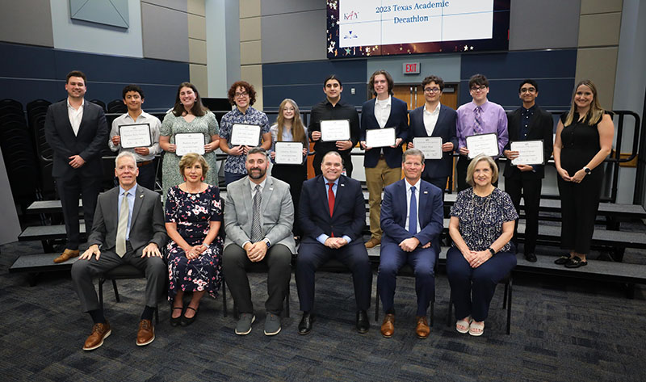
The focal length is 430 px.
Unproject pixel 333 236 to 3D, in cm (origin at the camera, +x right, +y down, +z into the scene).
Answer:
(8, 33, 317)

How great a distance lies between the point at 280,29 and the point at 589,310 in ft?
23.8

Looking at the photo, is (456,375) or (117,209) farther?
(117,209)

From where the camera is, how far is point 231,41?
29.7ft

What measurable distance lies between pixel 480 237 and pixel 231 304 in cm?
191

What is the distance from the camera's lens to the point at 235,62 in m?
9.04

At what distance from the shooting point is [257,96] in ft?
29.1

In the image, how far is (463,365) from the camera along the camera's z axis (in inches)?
96.3

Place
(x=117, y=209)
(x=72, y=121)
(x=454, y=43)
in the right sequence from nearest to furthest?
(x=117, y=209)
(x=72, y=121)
(x=454, y=43)

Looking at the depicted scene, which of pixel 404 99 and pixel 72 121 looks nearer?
pixel 72 121

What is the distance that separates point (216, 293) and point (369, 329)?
1.09m

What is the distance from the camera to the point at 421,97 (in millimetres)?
7625

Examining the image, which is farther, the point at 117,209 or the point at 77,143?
the point at 77,143

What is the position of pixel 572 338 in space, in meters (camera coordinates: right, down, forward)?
(1.59, 0.94, 2.74)

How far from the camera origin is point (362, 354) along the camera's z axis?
102 inches

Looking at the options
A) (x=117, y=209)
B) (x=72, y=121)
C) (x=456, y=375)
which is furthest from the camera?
(x=72, y=121)

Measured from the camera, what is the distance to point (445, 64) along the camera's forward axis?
7297mm

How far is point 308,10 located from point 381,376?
730 cm

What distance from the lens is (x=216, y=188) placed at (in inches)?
124

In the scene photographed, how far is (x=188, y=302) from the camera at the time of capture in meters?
3.34

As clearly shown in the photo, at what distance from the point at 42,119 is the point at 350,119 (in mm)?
4300

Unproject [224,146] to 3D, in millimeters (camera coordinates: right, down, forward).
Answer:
(-851, -385, 3740)

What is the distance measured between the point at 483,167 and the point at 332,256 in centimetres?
119
